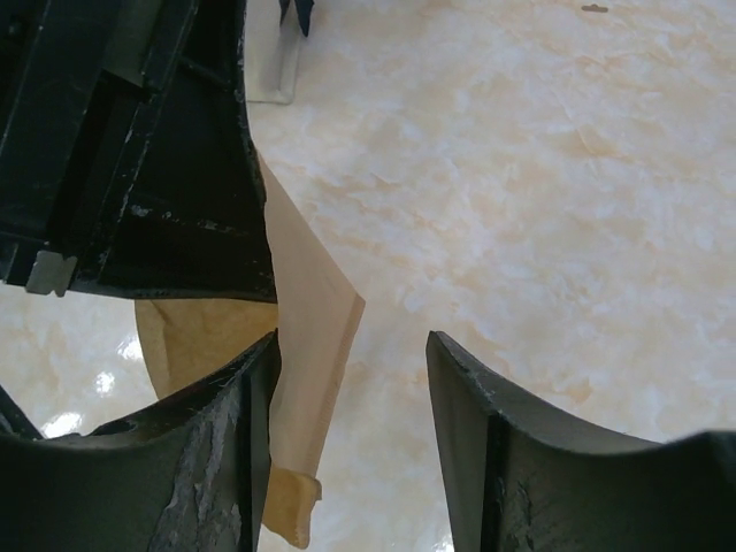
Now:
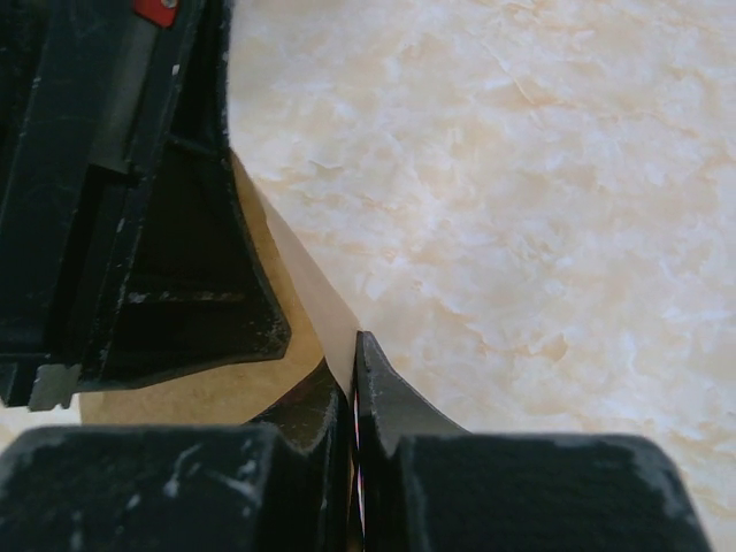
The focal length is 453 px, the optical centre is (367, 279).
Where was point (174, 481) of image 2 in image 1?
on the gripper
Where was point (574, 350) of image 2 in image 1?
[598, 395]
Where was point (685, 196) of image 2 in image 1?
[732, 264]
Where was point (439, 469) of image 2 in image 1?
on the gripper
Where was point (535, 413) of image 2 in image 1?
hidden
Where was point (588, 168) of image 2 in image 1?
[637, 222]
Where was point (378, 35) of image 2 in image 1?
[453, 67]
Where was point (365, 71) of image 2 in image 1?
[435, 99]
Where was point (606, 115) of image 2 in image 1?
[662, 175]
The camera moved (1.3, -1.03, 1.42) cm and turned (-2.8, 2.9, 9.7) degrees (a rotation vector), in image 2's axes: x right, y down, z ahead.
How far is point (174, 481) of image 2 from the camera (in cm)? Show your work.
In image 1: it moves with the camera, so can't triangulate
Depth ~ 3.1 cm
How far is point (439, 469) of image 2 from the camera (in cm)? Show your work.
In image 1: it moves with the camera, so can't triangulate
Depth ~ 3.2 cm
